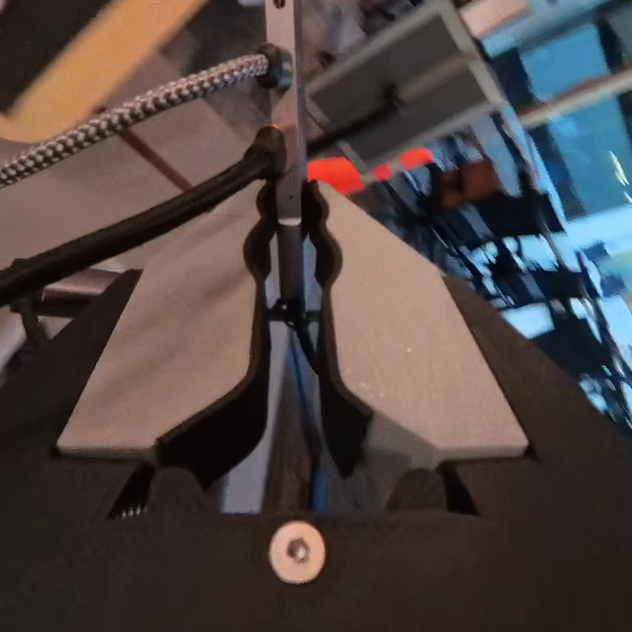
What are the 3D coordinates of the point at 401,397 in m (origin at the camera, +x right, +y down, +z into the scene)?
(0.013, 0.011, 0.075)

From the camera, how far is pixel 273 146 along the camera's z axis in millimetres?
105

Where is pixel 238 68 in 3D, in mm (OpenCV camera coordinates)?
(-17, -56, 97)

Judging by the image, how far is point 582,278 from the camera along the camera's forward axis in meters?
3.403

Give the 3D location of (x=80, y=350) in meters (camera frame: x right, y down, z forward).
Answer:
(-0.039, 0.005, 0.079)

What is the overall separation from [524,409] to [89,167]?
0.528 m

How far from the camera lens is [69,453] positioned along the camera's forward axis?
0.217 ft

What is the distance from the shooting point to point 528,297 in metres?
3.855

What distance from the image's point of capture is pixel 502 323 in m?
0.087

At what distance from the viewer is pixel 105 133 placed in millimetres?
94

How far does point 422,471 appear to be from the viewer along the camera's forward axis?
67 mm

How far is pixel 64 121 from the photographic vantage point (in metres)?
0.352

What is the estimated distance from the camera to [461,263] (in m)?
4.172

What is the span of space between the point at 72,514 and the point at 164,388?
0.063ft
